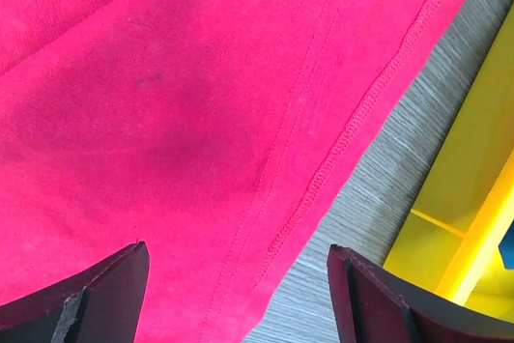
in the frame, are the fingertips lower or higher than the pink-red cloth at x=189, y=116 lower
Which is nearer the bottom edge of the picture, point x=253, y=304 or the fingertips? point x=253, y=304
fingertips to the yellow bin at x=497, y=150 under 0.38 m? yes
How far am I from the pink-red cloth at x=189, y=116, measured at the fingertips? 0.065 m
